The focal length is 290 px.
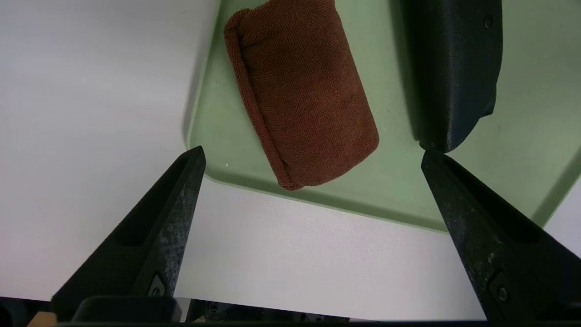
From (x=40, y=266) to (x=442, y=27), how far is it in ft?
1.244

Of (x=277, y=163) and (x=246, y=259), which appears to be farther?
(x=246, y=259)

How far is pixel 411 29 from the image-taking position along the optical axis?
20.9 cm

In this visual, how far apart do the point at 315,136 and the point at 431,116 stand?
4.12 inches

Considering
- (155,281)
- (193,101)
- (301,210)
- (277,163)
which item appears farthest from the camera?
(301,210)

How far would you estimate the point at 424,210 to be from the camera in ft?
0.973

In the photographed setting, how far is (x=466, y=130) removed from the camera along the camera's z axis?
22.9 centimetres

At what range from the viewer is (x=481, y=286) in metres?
0.087

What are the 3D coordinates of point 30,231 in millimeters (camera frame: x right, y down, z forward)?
(-221, 56, 246)

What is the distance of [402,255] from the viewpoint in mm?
317

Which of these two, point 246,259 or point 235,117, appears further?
point 246,259

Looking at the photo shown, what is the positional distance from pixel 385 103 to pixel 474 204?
17.5 centimetres

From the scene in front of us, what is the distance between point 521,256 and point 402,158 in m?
0.207

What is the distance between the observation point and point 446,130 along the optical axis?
22.5cm

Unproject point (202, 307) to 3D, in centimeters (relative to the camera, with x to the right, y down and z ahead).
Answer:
(-9.1, 14.8, 30.3)

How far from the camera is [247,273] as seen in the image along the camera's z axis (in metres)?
0.295

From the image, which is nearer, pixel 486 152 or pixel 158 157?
pixel 158 157

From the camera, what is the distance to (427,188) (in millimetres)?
287

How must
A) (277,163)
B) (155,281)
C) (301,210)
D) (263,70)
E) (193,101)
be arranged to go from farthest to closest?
(301,210), (193,101), (277,163), (263,70), (155,281)

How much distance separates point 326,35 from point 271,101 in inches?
1.94

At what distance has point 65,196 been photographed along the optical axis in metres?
0.240

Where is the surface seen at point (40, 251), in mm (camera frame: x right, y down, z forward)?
(-219, 75, 254)

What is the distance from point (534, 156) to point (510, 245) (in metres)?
0.291
